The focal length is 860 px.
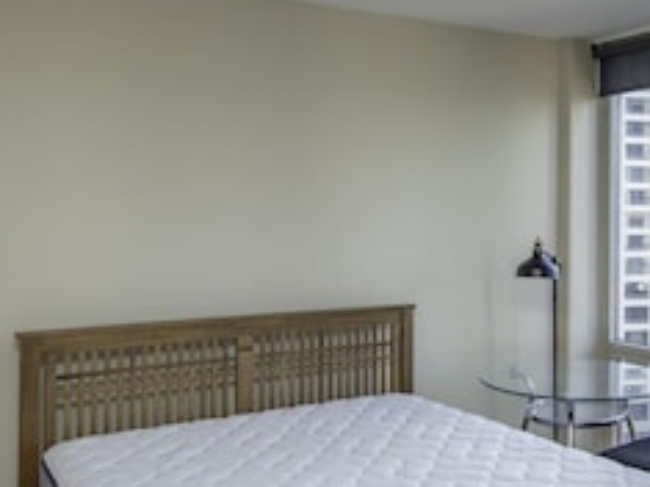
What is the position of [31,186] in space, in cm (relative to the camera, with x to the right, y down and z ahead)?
(-113, -23, 373)

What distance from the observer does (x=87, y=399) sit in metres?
3.76

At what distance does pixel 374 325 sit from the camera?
4282 mm

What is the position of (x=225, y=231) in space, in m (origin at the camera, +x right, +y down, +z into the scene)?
(-0.42, -0.06, 4.06)

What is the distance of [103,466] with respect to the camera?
322cm

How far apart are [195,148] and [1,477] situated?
5.02 feet

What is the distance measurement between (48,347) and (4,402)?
283 millimetres

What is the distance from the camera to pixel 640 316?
15.2 feet

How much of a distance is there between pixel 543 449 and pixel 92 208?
2.10 m

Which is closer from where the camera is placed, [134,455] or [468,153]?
[134,455]

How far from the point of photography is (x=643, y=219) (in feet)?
15.2

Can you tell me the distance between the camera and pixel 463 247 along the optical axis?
4.58m

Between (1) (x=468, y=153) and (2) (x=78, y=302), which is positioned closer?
(2) (x=78, y=302)

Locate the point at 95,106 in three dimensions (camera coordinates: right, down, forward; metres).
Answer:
(-0.92, -0.57, 3.82)

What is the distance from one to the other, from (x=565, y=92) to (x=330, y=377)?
6.93 ft

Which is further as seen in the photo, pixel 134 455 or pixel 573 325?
pixel 573 325

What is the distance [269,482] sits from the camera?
9.71 feet

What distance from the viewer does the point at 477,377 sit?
15.3 ft

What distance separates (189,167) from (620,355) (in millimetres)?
2557

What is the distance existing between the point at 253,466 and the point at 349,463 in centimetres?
34

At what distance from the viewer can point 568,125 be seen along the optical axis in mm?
4758
